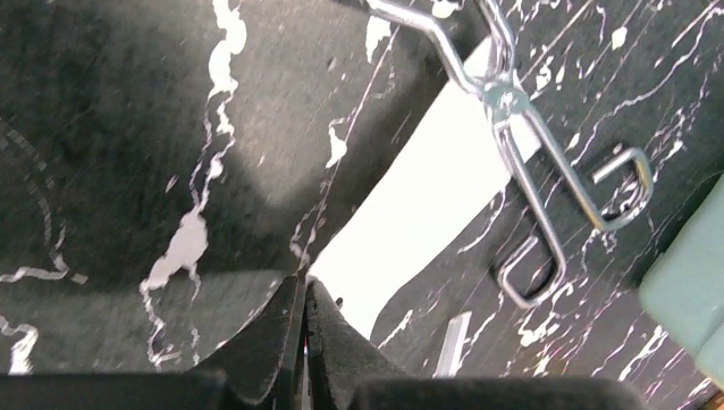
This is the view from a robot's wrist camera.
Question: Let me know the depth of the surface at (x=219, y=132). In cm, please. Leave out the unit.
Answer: 12.2

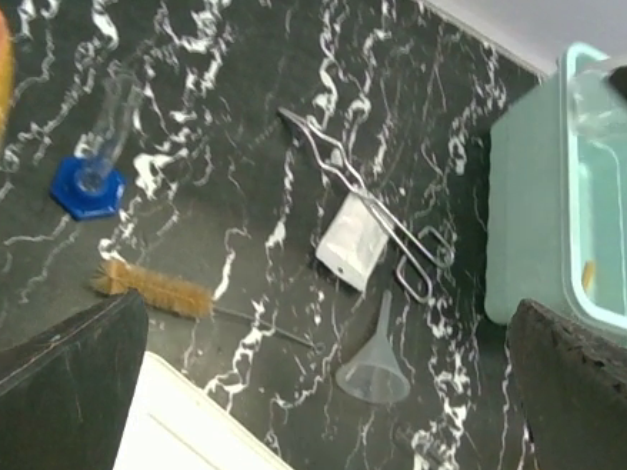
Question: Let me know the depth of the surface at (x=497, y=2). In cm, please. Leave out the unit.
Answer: 75.1

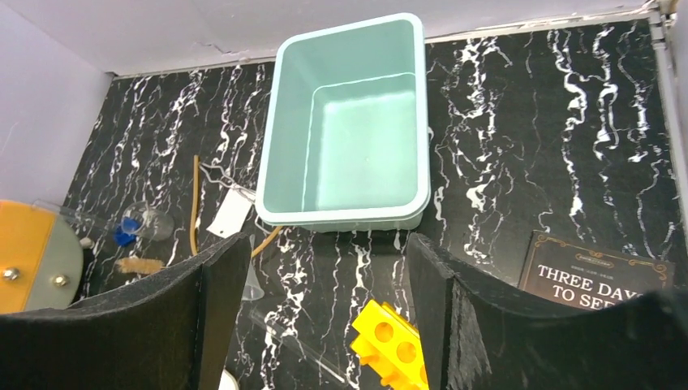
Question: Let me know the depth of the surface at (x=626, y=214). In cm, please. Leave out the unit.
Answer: 44.2

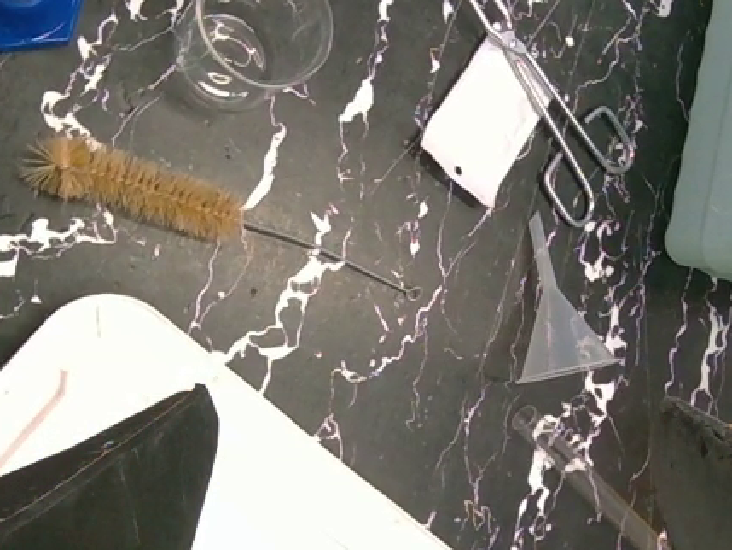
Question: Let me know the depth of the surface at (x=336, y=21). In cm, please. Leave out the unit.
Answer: 40.3

